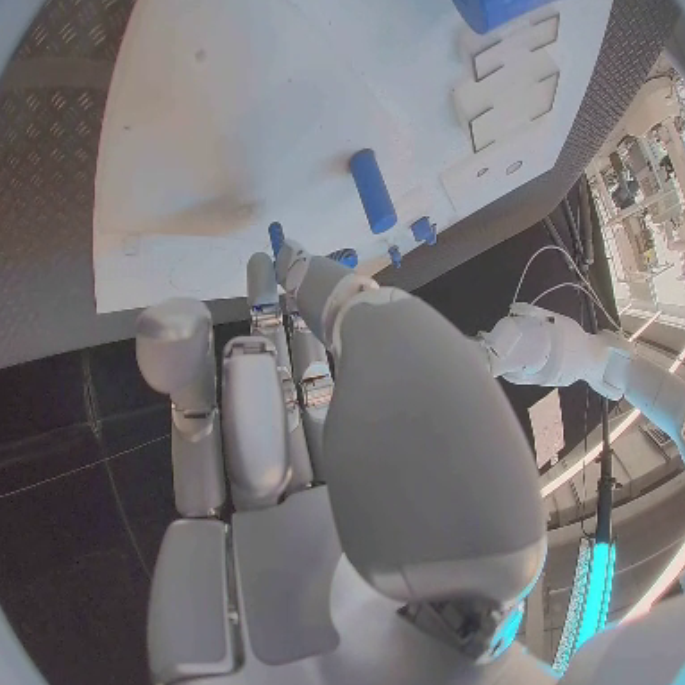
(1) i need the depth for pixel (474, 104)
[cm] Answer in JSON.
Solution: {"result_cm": 10.0}
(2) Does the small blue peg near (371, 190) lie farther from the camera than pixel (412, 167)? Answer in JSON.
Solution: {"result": false}
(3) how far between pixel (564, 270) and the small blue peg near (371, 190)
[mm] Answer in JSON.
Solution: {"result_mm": 822}
